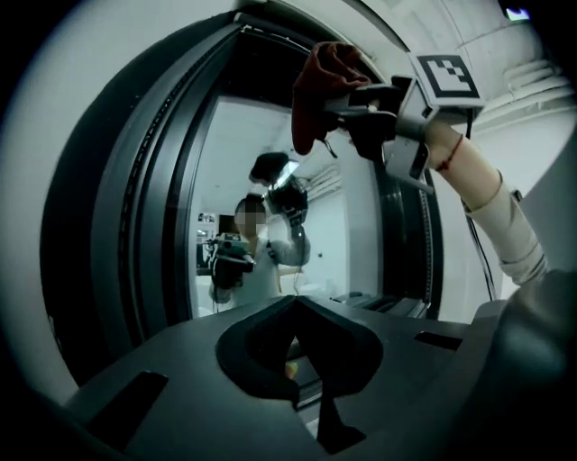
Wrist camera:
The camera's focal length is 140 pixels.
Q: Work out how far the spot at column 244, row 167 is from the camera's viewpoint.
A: Looks like 2.56 meters.
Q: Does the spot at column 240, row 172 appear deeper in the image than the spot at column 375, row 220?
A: yes
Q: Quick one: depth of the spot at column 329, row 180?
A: I'd say 2.69 meters.
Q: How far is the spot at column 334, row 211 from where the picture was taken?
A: It's 2.88 meters away.
